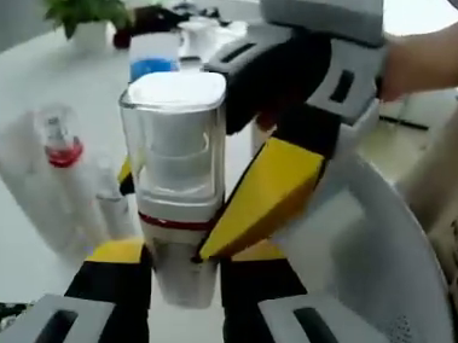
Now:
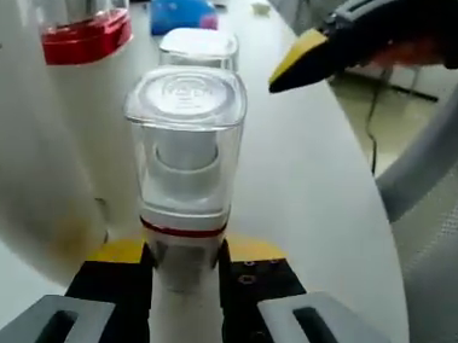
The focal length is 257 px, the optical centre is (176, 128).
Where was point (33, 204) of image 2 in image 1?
[44, 214]
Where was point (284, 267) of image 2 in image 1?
on the gripper
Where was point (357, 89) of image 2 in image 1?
hidden
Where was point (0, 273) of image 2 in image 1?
[18, 248]
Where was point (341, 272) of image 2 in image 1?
hidden
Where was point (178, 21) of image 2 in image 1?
hidden
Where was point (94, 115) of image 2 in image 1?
[66, 184]
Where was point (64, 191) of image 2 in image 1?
[54, 210]
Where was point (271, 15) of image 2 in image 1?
hidden
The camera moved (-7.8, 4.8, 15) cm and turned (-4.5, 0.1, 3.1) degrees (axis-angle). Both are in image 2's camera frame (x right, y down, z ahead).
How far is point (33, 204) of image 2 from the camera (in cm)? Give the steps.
Match in image 1: (44, 214)
Lens distortion: too large to triangulate
Estimated depth ~ 6.5 cm
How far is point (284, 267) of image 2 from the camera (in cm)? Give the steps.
Match in image 1: it moves with the camera, so can't triangulate
Estimated depth ~ 7.3 cm
